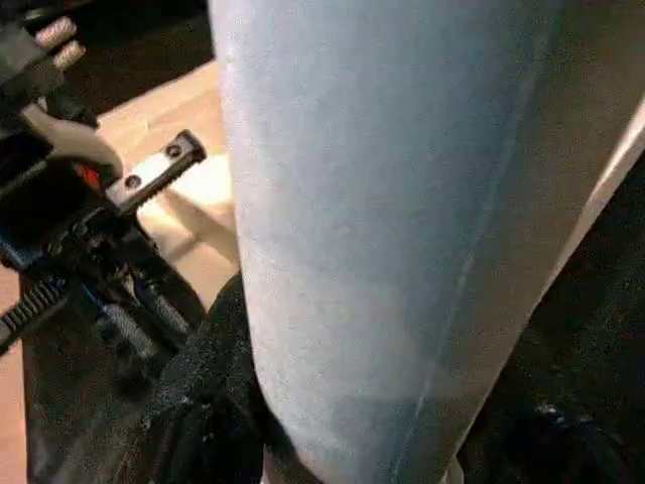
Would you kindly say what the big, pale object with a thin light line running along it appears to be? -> A tube-like object
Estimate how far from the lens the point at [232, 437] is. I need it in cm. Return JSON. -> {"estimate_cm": 6.6}
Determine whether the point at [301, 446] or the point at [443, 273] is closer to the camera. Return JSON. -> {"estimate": "point at [443, 273]"}
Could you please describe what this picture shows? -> A large pale blue-grey, tube-like object fills much of the view, with dark fabric-like material below it and black mechanical parts on the left over a light wood-coloured surface.
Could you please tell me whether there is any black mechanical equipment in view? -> Yes, there is.
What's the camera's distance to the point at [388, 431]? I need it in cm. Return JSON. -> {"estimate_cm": 6.7}
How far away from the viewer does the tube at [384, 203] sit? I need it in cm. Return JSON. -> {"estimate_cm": 4.5}
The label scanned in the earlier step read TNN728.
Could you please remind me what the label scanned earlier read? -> TNN728
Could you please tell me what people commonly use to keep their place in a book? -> A bookmark
